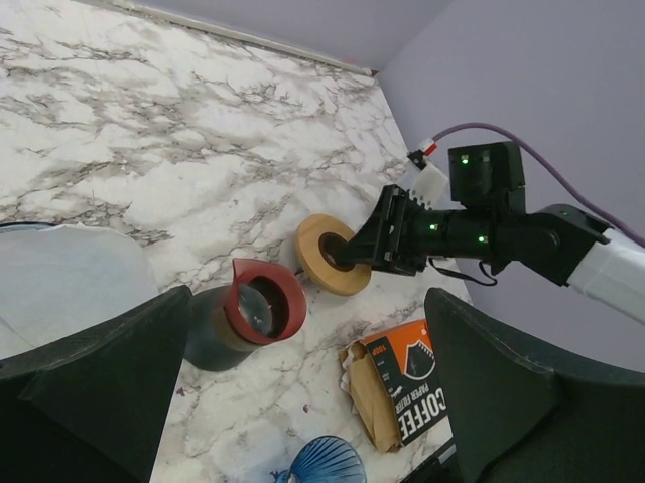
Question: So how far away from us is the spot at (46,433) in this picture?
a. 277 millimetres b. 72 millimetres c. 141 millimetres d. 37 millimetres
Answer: b. 72 millimetres

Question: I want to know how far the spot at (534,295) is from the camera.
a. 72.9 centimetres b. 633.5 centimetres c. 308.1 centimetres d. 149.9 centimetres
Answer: a. 72.9 centimetres

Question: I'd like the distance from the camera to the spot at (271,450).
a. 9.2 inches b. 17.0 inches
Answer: b. 17.0 inches

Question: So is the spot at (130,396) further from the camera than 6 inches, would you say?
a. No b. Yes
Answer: a. No

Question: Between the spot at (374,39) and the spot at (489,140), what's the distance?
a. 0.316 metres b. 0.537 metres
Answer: a. 0.316 metres

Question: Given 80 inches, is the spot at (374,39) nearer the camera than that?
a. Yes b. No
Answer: a. Yes

